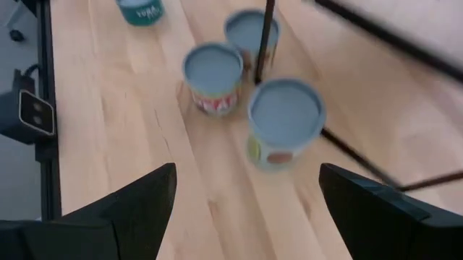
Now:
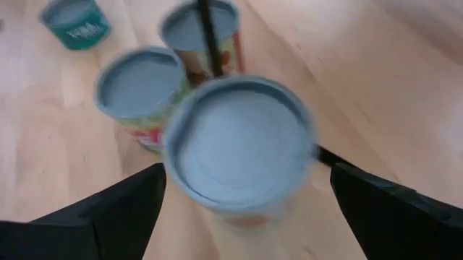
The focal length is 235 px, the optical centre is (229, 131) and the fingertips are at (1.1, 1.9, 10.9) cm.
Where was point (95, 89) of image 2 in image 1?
[182, 66]
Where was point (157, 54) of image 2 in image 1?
[225, 48]
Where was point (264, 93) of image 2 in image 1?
[301, 89]
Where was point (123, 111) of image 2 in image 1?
[201, 85]
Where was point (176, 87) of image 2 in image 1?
[238, 74]
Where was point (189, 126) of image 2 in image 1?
[257, 103]
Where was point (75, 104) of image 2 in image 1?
[143, 71]
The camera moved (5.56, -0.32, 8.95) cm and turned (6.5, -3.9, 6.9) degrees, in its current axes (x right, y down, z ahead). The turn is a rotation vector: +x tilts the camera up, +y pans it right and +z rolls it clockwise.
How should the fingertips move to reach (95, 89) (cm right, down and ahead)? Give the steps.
Match in image 1: (182, 66)
Lens distortion: small
Without the rotation = (182, 66) rotated by (-6.5, 3.9, -6.9) degrees = (194, 99)
Disparity in x = 194 - 95 = 99 px
Pixels from centre = 194 - 229 = -35 px
Depth = (focal length × move right - pixels from centre × move ahead) / disparity = (235 × 5.56 - (-35) × 8.95) / 99 = (1306.6 - (-313.25)) / 99 = 1619.85 / 99 = 16.4 cm
Right of the camera = (x - centre x) × depth / focal length = (95 - 229) × 16.4 / 235 = -9.4 cm
Down from the camera = (y - centre y) × depth / focal length = (89 - 131) × 16.4 / 235 = -2.9 cm
Offset = (right, down, depth) - fingertips = (-9.4, -2.9, 16.4) - (1.1, 1.9, 10.9) = (-10.5, -4.8, 5.5) cm
Would the fingertips close on that exact spot? no
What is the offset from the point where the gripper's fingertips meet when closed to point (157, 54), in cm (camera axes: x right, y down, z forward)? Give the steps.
Match in image 1: (225, 48)
Lens distortion: small
Without the rotation = (225, 48) rotated by (-6.5, 3.9, -6.9) degrees = (233, 77)
Disparity in x = 233 - 157 = 76 px
Pixels from centre = 233 - 229 = 4 px
Depth = (focal length × move right - pixels from centre × move ahead) / disparity = (235 × 5.56 - 4 × 8.95) / 76 = (1306.6 - 35.8) / 76 = 1270.8 / 76 = 16.7 cm
Right of the camera = (x - centre x) × depth / focal length = (157 - 229) × 16.7 / 235 = -5.1 cm
Down from the camera = (y - centre y) × depth / focal length = (54 - 131) × 16.7 / 235 = -5.5 cm
Offset = (right, down, depth) - fingertips = (-5.1, -5.5, 16.7) - (1.1, 1.9, 10.9) = (-6.2, -7.4, 5.8) cm
Would the fingertips close on that exact spot? no
